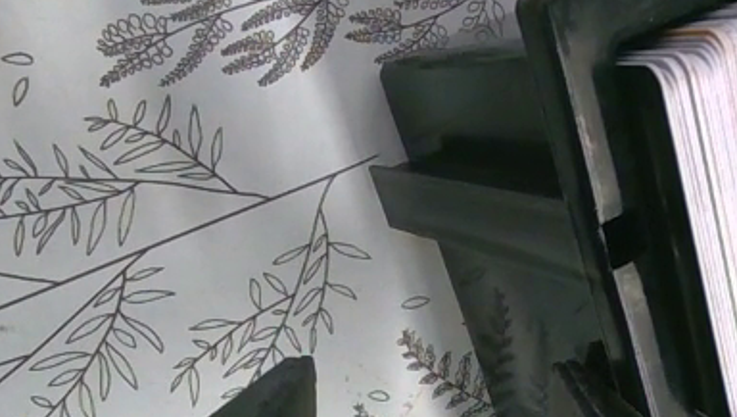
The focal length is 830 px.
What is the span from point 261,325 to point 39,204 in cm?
4.9

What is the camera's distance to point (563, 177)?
0.108 metres

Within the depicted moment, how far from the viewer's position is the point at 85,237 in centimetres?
16.0

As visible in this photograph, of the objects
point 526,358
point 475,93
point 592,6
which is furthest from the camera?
point 526,358

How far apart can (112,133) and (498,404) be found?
10.9cm

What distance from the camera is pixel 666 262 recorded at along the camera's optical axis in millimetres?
109

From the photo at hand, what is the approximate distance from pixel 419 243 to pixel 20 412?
87 millimetres

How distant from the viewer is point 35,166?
15.5 cm

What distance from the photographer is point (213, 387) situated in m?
0.173

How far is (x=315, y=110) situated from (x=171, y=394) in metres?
0.065

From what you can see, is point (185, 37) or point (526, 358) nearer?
point (185, 37)

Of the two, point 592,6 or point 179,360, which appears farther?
point 179,360

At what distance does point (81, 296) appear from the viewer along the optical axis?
0.161m

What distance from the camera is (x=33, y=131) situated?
155 mm

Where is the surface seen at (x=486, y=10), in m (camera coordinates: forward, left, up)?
(0.187, -0.027, 0.044)

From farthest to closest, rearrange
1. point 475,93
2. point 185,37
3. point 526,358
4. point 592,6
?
point 526,358 > point 185,37 > point 475,93 > point 592,6

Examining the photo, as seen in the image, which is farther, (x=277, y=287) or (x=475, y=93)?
(x=277, y=287)

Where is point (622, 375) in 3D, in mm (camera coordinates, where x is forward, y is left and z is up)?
(113, -36, -24)

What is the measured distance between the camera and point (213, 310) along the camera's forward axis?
17.1 cm

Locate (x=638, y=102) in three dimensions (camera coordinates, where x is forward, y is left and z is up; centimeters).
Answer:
(10.4, -3.5, 1.3)

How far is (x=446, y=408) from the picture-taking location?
0.195m

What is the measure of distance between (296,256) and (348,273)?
1.2cm

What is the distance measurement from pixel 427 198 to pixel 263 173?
0.117ft
